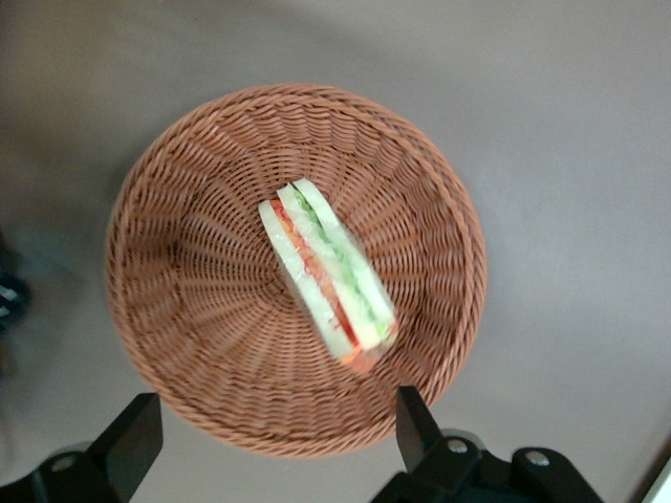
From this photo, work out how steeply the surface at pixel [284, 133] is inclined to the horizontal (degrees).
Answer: Approx. 52 degrees
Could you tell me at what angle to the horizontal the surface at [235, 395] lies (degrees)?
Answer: Approx. 55 degrees
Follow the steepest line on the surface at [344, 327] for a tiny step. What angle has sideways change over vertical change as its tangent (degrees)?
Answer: Approx. 59 degrees
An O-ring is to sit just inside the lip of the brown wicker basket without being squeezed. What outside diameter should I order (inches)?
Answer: Approx. 11 in
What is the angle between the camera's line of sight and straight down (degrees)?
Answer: Approx. 9 degrees
